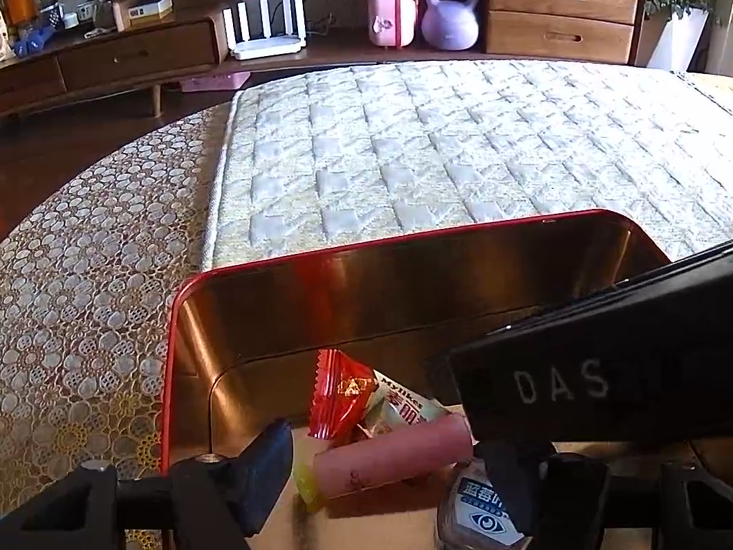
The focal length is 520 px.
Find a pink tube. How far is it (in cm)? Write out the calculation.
Pixel: (408, 452)
Edge pixels: (376, 436), (390, 483)
Size in pixels = sqrt((390 - 376)^2 + (483 - 436)^2) = 49 px
True size: about 1.7 cm
Distance from the camera = focal length * true size / size in pixels = 520 * 1.7 / 49 = 18.0 cm
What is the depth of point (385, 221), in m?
0.297
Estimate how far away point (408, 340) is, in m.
0.221
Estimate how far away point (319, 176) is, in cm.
33.4
